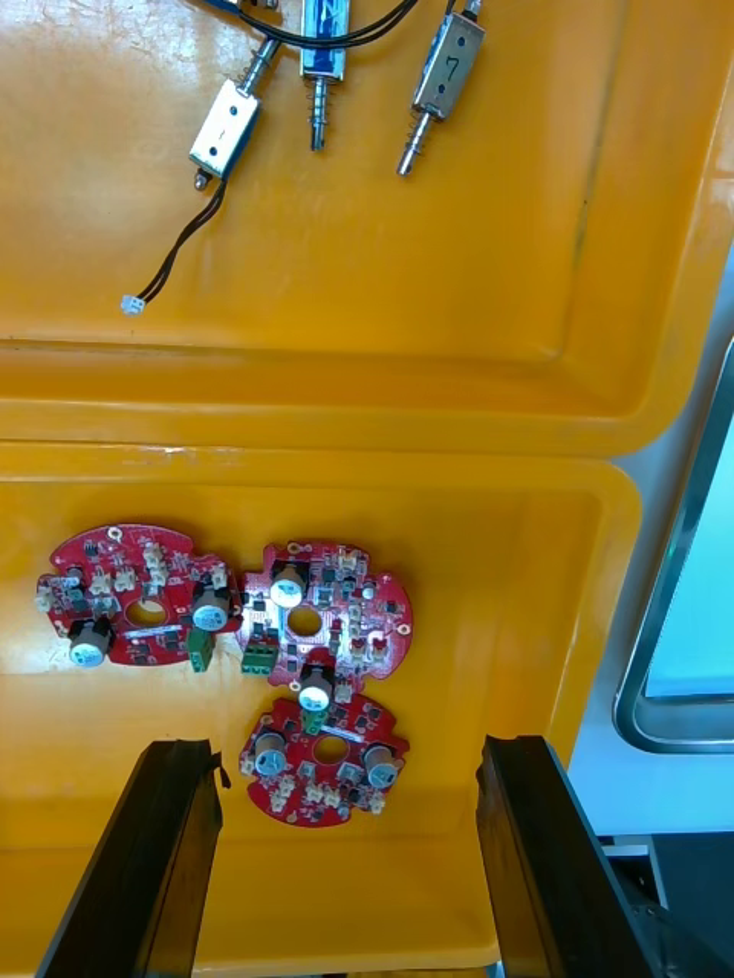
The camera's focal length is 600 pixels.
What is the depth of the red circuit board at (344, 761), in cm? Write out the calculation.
Real span ~ 9.1 cm
Endpoints: (240, 765), (402, 759)
Span in pixels = sqrt((402 - 240)**2 + (765 - 759)**2) = 162 px
Depth = focal length * real span / span in pixels = 600 * 9.1 / 162 = 33.7 cm
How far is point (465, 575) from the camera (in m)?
0.306
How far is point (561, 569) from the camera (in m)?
0.255
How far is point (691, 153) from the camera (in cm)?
18.4
